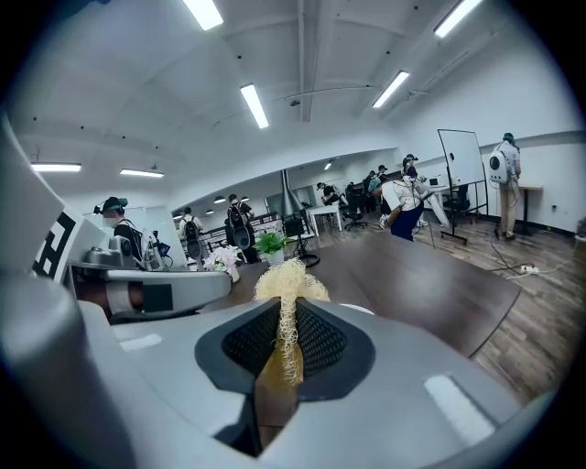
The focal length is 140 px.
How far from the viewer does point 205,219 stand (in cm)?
431.4

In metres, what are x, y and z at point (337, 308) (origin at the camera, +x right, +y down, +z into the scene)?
(0.030, 0.051, 0.082)

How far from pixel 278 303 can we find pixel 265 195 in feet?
15.279

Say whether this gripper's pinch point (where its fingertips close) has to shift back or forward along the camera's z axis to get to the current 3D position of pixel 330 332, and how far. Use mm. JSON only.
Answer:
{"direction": "back", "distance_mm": 44}

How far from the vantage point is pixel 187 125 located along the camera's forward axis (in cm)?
224.8

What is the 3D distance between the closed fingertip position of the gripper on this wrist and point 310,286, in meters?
0.026

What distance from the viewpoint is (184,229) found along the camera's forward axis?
2.682 metres

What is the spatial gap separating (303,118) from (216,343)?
434.2cm

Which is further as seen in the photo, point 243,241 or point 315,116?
point 315,116

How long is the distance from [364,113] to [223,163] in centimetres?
428.2

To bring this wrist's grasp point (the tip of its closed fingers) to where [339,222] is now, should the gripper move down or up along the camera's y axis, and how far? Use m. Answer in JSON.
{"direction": "up", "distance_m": 0.295}

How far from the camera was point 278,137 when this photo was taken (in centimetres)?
332.2

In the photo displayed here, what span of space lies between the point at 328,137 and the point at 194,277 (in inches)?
169.72

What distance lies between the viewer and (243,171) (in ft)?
11.631

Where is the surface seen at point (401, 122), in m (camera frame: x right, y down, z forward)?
(3.057, -3.027, 2.623)

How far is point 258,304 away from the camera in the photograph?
8.8 centimetres

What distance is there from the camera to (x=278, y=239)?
691 millimetres

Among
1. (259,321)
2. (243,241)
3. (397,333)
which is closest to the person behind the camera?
(397,333)

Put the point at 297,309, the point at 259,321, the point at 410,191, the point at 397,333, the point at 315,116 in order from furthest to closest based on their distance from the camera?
the point at 315,116 → the point at 410,191 → the point at 297,309 → the point at 259,321 → the point at 397,333

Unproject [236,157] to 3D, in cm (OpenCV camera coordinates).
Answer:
(-150.5, -203.5, 339.6)

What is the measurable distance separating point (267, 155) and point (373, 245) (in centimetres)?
369.7

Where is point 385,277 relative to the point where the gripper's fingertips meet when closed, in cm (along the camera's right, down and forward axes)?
(31.0, 9.6, 28.0)

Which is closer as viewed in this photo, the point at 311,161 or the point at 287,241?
the point at 287,241

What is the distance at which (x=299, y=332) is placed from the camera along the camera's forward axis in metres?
0.095

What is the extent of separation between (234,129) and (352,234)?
3.957 meters

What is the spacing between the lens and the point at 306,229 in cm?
420.2

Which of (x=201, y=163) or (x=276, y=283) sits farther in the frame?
(x=201, y=163)
